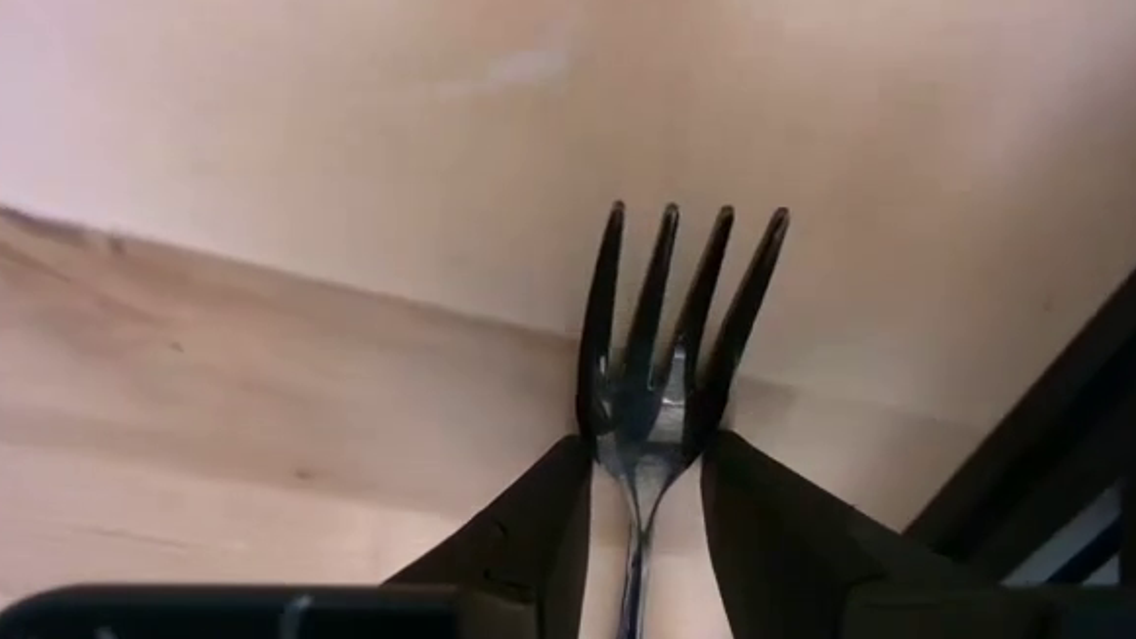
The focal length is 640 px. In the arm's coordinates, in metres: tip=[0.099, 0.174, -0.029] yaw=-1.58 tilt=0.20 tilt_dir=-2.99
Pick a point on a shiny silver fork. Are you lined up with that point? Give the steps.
Shiny silver fork: at (650, 407)
Going straight down, the gripper lands at: (652, 451)
Offset right in the image ≈ -0.002 m
Offset up in the image ≈ 0.020 m
Image right, in the arm's axes = (cos(yaw), sin(yaw)) = (cos(-1.58), sin(-1.58)) = (-0.009, -1.000)
Image up, in the arm's axes = (-sin(yaw), cos(yaw)) = (1.000, -0.009)
Move = offset right × image right + offset up × image up = -0.002 × (-0.009, -1.000) + 0.020 × (1.000, -0.009) = (0.020, 0.002) m
Goal = tip + move = (0.099, 0.174) + (0.020, 0.002) = (0.119, 0.176) m
Length of the move = √(0.020² + 0.002²) = 0.02010 m
Lined up (within 0.02 m)? 0.02010 ≥ 0.02, so no
